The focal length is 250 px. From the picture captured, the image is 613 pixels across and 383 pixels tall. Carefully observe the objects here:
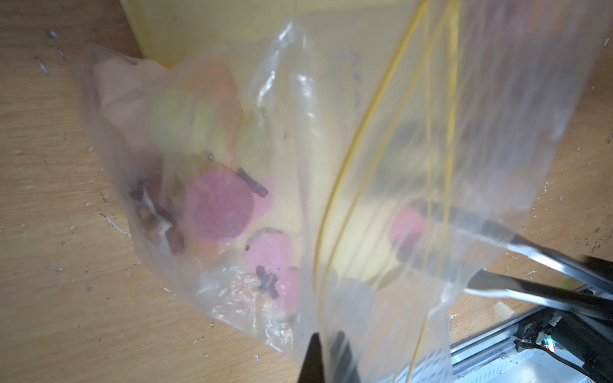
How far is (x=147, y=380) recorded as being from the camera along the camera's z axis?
0.231 meters

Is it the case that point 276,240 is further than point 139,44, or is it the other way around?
point 276,240

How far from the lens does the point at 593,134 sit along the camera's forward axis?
1.068 ft

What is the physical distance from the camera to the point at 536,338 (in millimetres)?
438

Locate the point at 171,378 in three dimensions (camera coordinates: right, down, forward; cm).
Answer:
(-12.7, 16.6, 23.8)

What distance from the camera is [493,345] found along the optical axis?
0.425 meters

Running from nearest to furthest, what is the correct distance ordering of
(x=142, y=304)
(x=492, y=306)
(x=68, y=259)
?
(x=68, y=259), (x=142, y=304), (x=492, y=306)

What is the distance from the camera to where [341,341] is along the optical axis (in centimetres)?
8.5

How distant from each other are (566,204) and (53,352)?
62.4 cm

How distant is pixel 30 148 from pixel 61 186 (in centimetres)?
2.4

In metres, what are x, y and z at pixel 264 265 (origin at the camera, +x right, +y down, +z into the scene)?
(-0.035, 0.060, 0.216)

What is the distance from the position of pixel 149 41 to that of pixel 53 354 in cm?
22.7

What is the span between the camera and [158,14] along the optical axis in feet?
0.516

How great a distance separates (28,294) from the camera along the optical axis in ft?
0.598

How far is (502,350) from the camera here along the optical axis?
43.7cm

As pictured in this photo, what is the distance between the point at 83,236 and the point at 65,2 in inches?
5.09

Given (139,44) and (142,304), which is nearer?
(139,44)

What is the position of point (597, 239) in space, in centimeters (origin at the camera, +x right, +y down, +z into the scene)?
(55.8, 8.6, 43.3)

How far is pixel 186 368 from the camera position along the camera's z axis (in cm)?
24.0

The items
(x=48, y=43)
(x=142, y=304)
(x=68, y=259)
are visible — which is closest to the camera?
(x=48, y=43)

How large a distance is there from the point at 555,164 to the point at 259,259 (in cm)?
40.7

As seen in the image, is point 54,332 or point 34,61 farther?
point 54,332

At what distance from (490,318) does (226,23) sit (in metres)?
0.525
